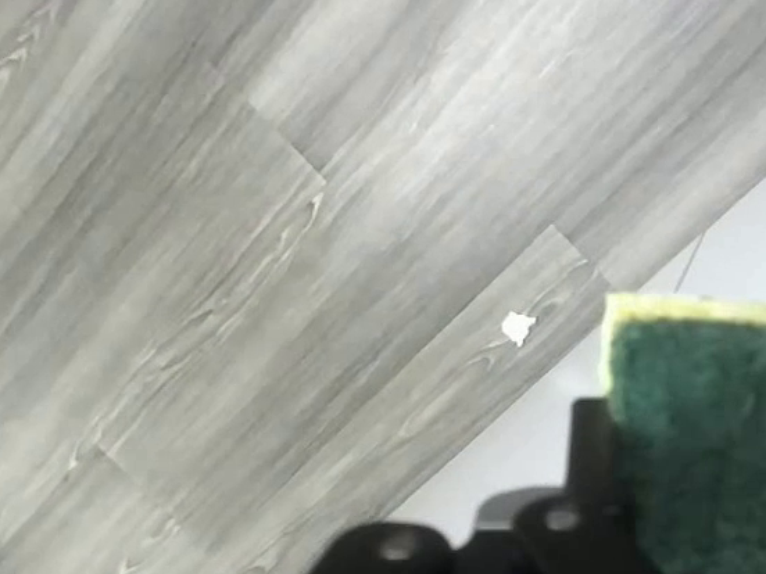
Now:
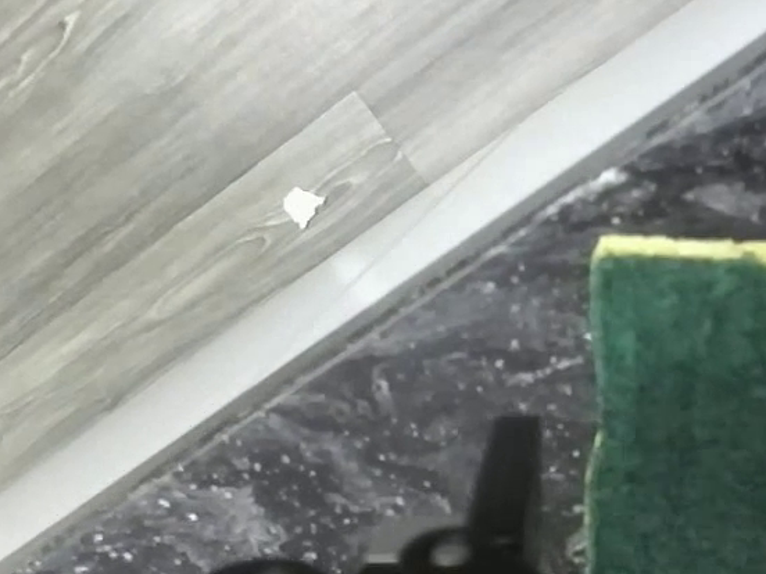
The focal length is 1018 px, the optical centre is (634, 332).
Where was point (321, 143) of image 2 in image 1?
[528, 272]
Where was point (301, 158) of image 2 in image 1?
[513, 287]
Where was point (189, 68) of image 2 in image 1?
[414, 225]
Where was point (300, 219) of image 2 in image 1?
[517, 339]
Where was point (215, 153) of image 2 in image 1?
[442, 292]
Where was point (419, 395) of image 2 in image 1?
hidden
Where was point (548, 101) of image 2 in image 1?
[721, 209]
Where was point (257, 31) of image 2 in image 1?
[466, 186]
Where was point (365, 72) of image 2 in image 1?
[560, 207]
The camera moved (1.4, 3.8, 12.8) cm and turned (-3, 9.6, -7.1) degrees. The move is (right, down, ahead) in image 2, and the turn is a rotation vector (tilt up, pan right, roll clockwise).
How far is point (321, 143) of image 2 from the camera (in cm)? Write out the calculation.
Same point in image 1: (528, 272)
Lens distortion: small
With the camera's turn undone = (528, 272) rotated by (3, -9.6, 7.1) degrees = (362, 192)
Shift in y = 192 - 143 = 49 px
Pixels from centre = 192 - 332 = -140 px
Depth = (focal length * move down - pixels from centre * move ahead) / shift = (1018 * 3.8 - (-140) * 12.8) / 49 = (3868.4 - (-1792)) / 49 = 5660.4 / 49 = 115.5 cm
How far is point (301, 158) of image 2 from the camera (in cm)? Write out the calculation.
Same point in image 1: (513, 287)
Lens distortion: small
With the camera's turn undone = (513, 287) rotated by (3, -9.6, 7.1) degrees = (345, 205)
Shift in y = 205 - 158 = 47 px
Pixels from centre = 205 - 332 = -127 px
Depth = (focal length * move down - pixels from centre * move ahead) / shift = (1018 * 3.8 - (-127) * 12.8) / 47 = (3868.4 - (-1625.6)) / 47 = 5494 / 47 = 116.9 cm
